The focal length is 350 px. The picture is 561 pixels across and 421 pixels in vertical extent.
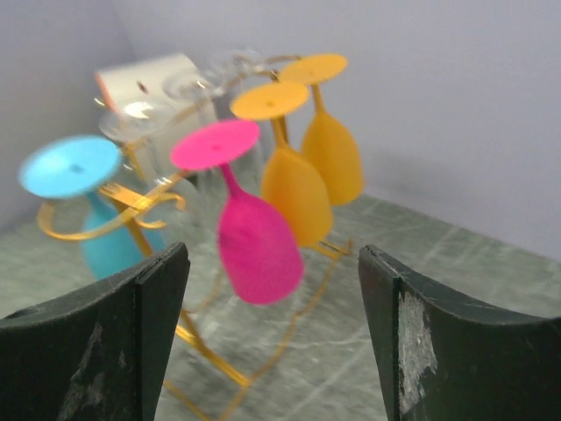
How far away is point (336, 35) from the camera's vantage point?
1.789 ft

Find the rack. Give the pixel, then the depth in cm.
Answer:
[132,206], 25.0 cm

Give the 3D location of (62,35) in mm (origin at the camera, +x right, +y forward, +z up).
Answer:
(-461, 700, 354)

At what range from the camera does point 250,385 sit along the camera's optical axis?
470mm

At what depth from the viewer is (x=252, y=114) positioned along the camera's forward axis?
31.1cm

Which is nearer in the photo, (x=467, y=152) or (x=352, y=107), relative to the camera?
(x=467, y=152)

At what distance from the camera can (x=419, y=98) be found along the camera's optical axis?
53.8 cm

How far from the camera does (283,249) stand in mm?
333

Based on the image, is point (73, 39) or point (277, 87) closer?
point (277, 87)

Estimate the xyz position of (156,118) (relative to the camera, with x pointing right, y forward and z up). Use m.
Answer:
(-0.127, 0.333, 0.086)

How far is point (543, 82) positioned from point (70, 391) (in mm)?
552

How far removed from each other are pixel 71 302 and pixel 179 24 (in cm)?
76.2

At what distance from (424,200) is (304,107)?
29.2 cm

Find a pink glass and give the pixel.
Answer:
(255, 241)

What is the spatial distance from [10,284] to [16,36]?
0.459 metres

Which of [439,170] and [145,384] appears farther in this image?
[439,170]

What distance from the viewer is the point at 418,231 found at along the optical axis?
0.647m

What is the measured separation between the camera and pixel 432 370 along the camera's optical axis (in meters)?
0.079

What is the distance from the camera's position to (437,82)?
508mm
